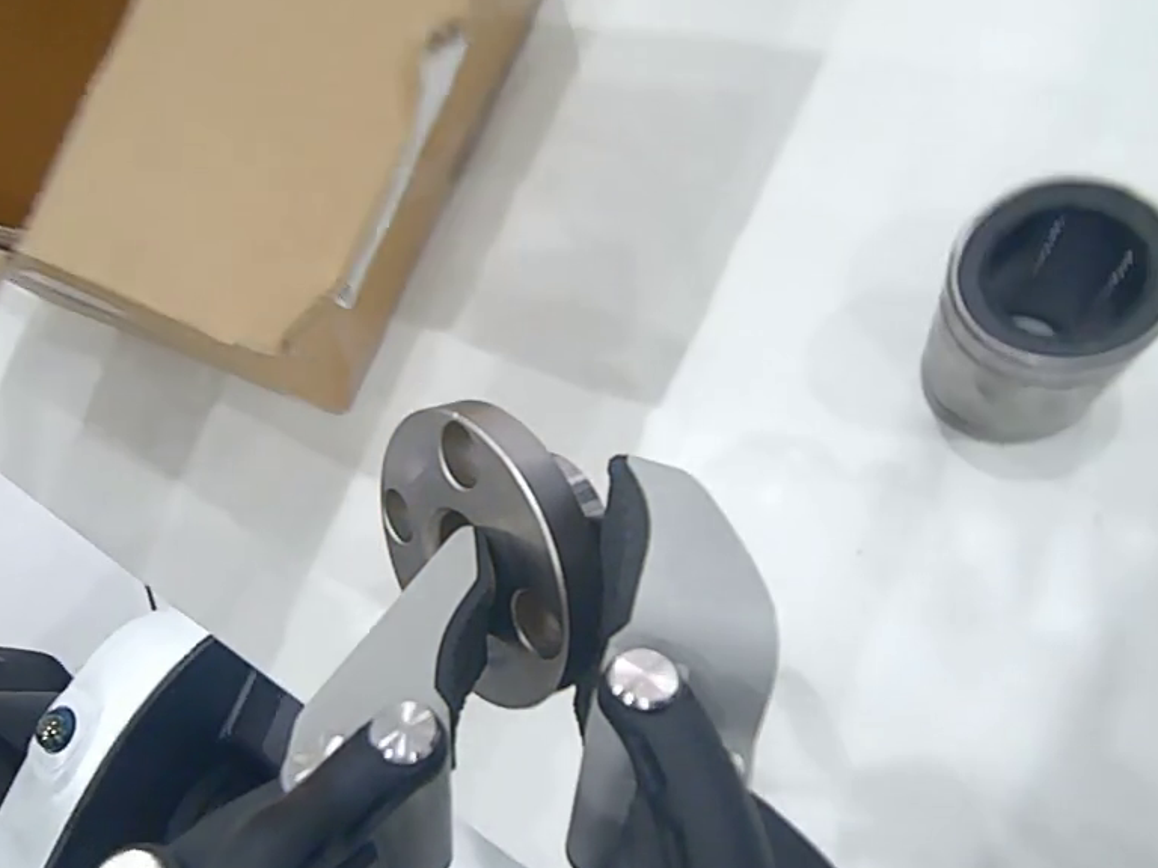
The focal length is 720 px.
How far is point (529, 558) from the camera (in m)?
0.122
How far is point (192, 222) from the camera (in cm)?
16.6
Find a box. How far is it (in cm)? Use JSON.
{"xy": [156, 41], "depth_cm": 18.6}
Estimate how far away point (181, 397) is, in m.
0.394
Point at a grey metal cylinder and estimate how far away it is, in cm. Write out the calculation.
Position in the image: (1060, 285)
Edges: (965, 232), (1114, 377)
Size in the image = sqrt((1114 - 965)^2 + (377 - 232)^2) = 208 px
True size ≈ 5.1 cm
Depth = focal length * true size / size in the image = 720 * 5.1 / 208 = 17.7 cm
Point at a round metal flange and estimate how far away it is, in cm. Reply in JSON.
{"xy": [457, 467], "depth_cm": 12.8}
